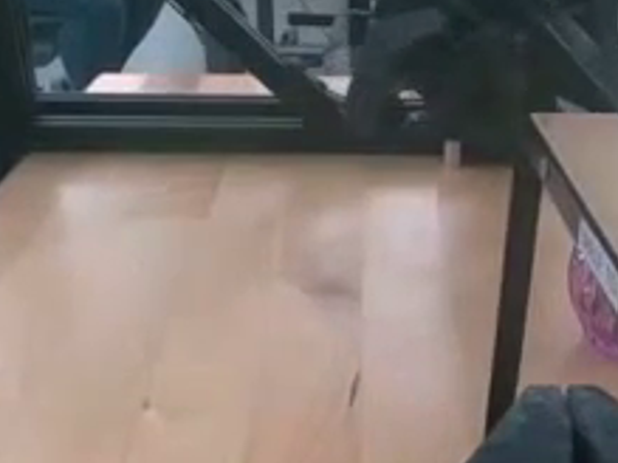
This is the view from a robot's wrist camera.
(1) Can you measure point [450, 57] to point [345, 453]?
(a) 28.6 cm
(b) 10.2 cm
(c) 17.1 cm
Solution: (c)
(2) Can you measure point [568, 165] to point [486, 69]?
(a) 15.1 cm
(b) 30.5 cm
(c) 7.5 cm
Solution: (a)
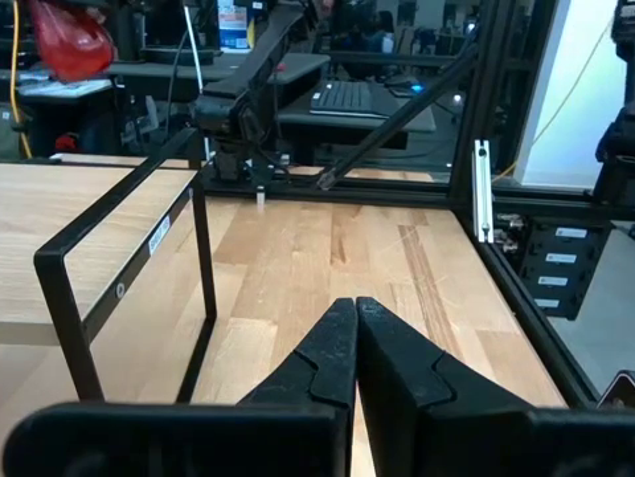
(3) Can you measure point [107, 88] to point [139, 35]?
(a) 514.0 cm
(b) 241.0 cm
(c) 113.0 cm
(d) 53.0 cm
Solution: (c)
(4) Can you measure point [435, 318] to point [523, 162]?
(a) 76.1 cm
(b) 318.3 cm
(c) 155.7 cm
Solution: (b)
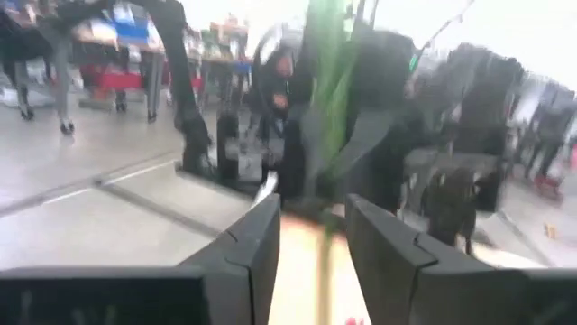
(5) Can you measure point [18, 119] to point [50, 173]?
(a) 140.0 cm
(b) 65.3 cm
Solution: (a)
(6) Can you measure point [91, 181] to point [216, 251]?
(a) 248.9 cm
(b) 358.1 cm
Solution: (a)
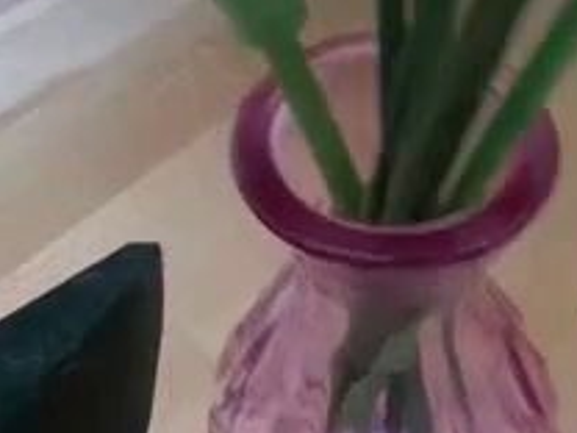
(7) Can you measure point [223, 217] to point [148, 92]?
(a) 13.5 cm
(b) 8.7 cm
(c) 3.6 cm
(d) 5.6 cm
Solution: (d)
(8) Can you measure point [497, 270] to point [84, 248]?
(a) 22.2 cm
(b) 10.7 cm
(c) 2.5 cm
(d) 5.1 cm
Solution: (b)
